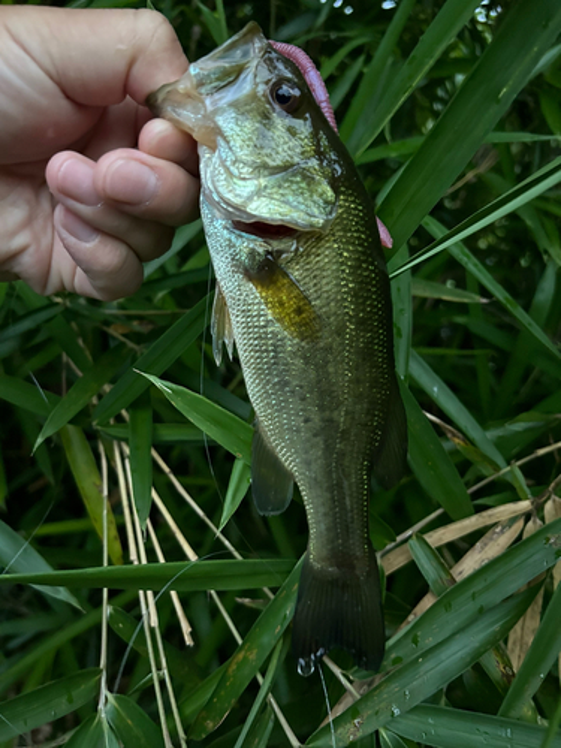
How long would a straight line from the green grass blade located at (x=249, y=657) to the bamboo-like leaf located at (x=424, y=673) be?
0.067 m
